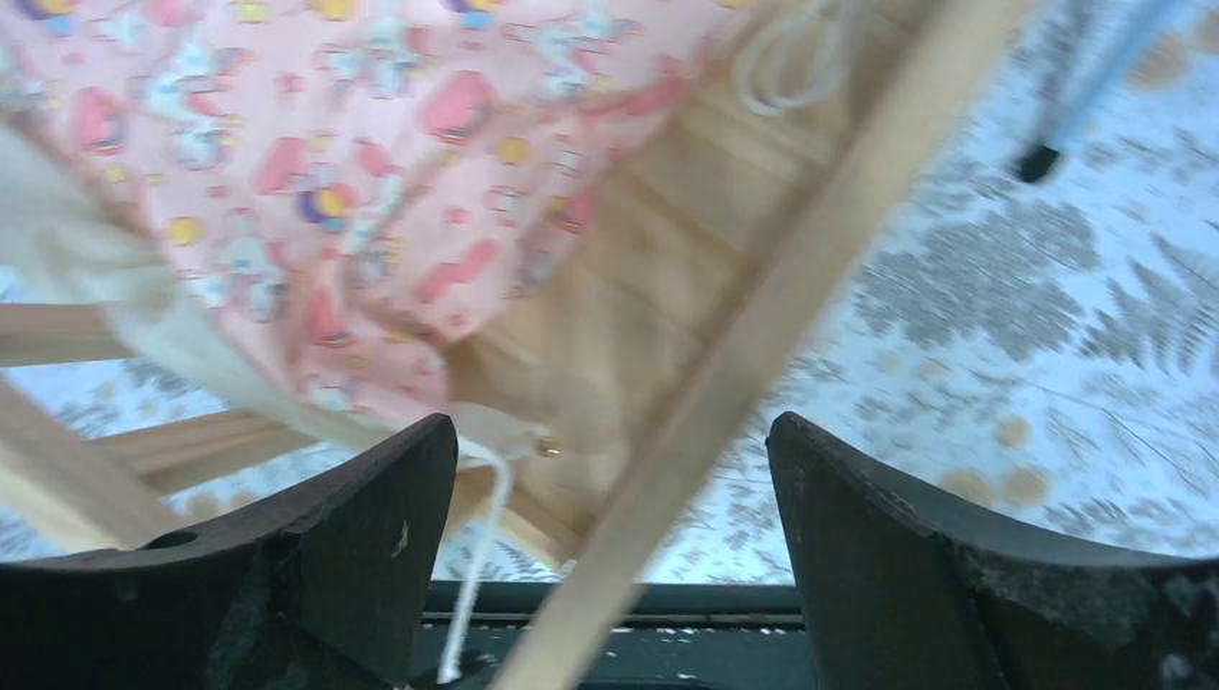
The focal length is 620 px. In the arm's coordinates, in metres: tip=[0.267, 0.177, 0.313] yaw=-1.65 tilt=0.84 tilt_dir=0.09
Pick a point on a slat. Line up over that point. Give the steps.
Slat: pixel (52, 334)
Where the gripper would land: (686, 363)
Gap right in the picture ≈ -0.267 m
Gap up in the picture ≈ 0.022 m
Picture right, in the arm's axes = (cos(yaw), sin(yaw)) = (cos(-1.65), sin(-1.65)) = (-0.079, -0.997)
Picture up, in the arm's axes = (-sin(yaw), cos(yaw)) = (0.997, -0.079)
Move = gap right × picture right + gap up × picture up = -0.267 × (-0.079, -0.997) + 0.022 × (0.997, -0.079) = (0.043, 0.264) m
Target = tip + move = (0.267, 0.177) + (0.043, 0.264) = (0.310, 0.441) m
Distance to move = √(0.043² + 0.264²) = 0.267 m
Lined up already (within 0.02 m)? 0.267 ≥ 0.02, so no
